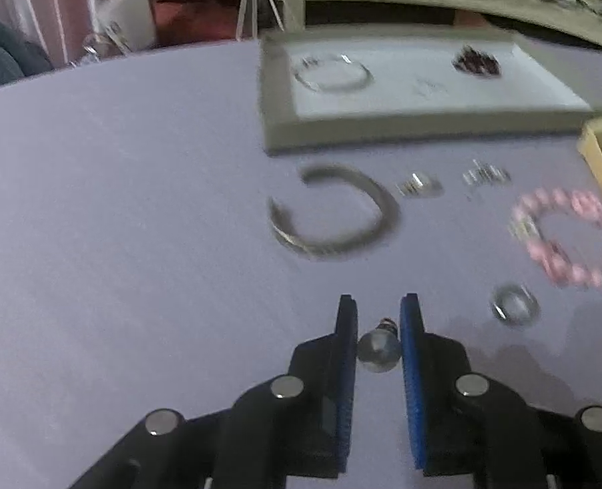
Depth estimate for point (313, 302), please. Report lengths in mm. 192 millimetres
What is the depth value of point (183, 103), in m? 0.337 metres
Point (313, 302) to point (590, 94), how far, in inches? 15.1 inches
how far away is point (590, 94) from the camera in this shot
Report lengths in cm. 33.8 centimetres
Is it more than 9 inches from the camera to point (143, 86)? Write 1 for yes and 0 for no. 1
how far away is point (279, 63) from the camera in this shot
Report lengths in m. 0.374 metres
